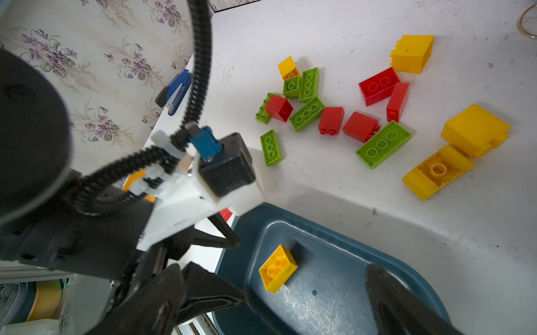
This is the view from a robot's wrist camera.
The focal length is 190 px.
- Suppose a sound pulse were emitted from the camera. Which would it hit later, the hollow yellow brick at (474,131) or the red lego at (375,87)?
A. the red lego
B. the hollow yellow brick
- A
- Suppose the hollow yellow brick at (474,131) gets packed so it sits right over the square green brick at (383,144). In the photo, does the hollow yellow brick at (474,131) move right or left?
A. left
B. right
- A
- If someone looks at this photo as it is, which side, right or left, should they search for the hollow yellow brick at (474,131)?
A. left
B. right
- B
